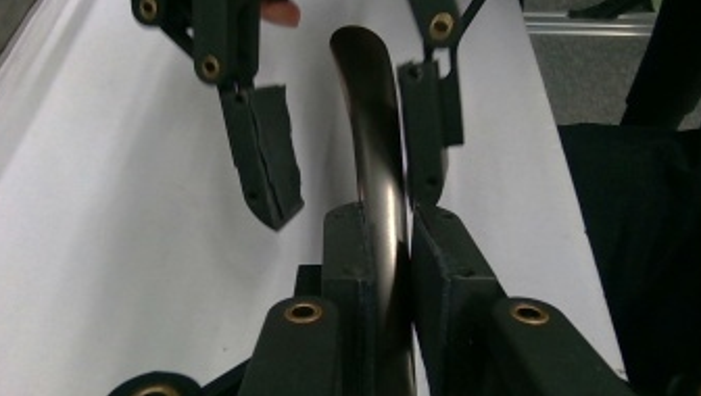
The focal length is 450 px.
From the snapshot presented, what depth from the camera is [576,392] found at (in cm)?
5.4

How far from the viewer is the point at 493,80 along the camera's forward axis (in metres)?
0.214

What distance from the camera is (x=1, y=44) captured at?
22.5 centimetres

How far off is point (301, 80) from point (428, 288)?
156 millimetres

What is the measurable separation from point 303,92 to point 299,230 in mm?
72

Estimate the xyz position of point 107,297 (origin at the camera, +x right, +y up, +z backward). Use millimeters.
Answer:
(-87, -36, -160)

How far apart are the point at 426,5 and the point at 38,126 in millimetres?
187

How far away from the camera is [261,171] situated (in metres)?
0.130

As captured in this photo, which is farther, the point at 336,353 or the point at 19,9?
the point at 19,9

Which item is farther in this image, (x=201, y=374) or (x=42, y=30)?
(x=42, y=30)

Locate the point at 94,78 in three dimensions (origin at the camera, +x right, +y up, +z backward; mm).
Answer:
(-124, 58, -220)

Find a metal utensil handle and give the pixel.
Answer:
[376,140]

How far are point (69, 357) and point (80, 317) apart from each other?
14 mm

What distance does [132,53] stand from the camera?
22.9cm

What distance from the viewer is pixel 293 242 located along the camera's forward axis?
171 mm

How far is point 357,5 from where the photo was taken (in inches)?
9.64

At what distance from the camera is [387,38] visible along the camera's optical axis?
23.0 centimetres

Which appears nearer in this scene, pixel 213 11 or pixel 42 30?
pixel 213 11
